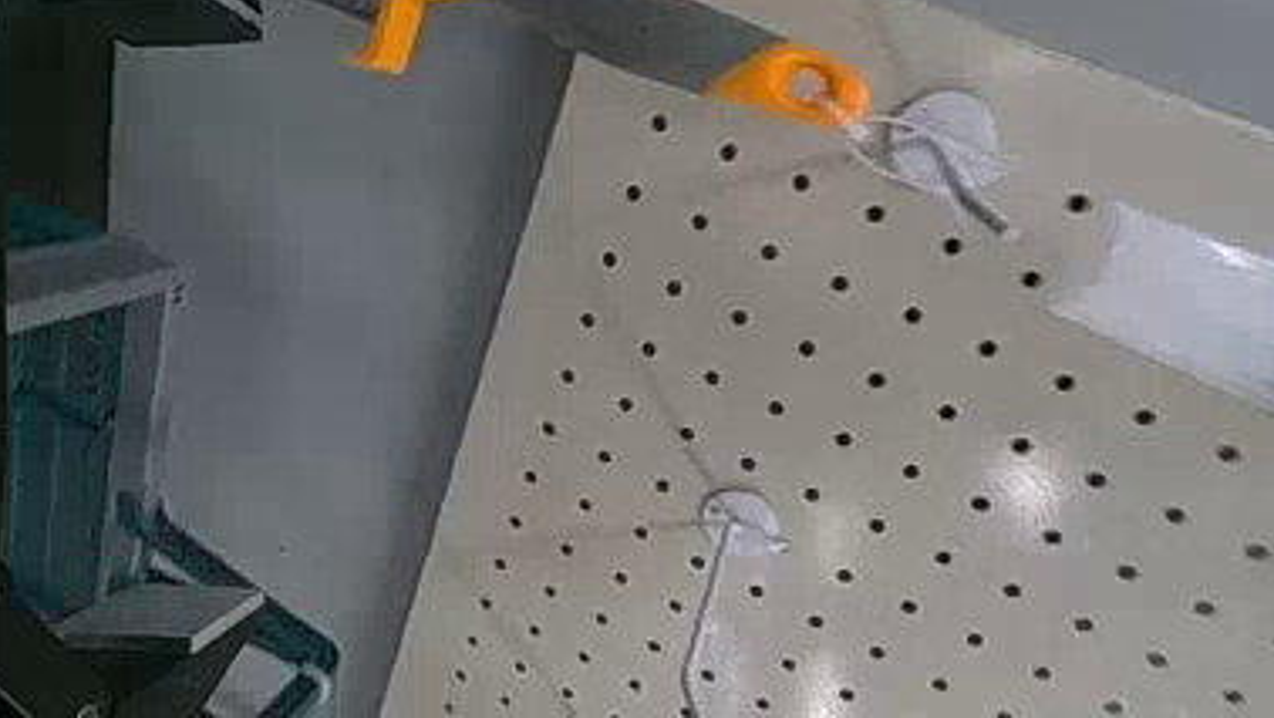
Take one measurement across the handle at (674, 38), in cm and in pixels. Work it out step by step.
Real size ≈ 1.7 cm
Endpoints: (660, 78), (687, 2)
Size in the image = √((687 - 660)² + (78 - 2)²) = 81 px
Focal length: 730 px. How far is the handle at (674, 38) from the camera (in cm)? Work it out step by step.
Distance from the camera = focal length × real size / size in the image = 730 × 1.7 / 81 = 15.3 cm
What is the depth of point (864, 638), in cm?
31.9
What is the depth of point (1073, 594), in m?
0.28
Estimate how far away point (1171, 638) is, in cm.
27.7
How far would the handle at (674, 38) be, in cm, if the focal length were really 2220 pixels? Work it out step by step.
Distance from the camera = focal length × real size / size in the image = 2220 × 1.7 / 81 = 46.6 cm
